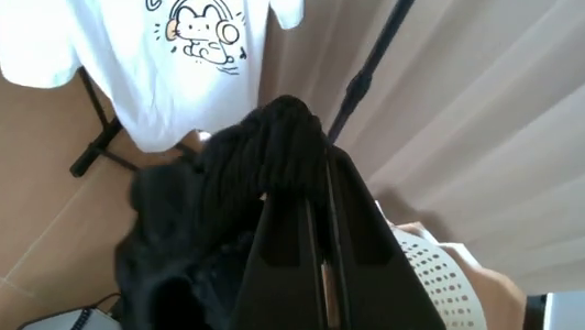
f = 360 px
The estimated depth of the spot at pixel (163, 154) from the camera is 1.37 meters.
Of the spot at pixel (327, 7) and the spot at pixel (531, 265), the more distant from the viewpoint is the spot at pixel (531, 265).
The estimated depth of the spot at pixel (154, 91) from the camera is 0.81 meters.
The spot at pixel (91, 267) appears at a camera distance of 1.15 meters.
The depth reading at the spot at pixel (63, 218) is 1.20 meters.
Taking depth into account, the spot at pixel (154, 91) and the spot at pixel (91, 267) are 0.70 meters apart.
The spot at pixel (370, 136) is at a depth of 1.12 meters.
